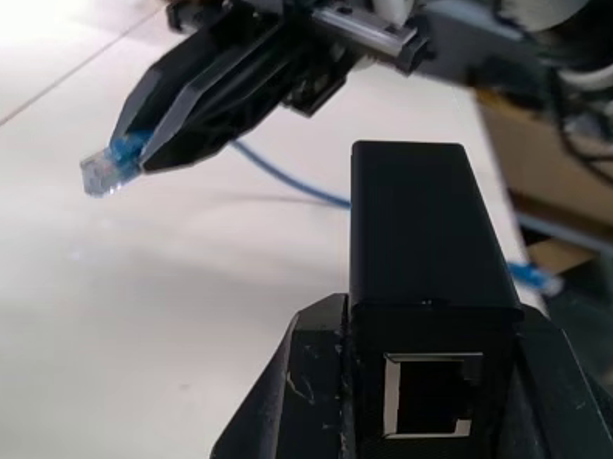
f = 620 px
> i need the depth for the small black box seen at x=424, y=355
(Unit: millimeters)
75mm
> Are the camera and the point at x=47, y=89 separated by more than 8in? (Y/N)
Y
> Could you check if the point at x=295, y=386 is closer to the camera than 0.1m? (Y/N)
Y
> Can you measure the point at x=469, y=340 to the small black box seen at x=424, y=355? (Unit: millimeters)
6mm
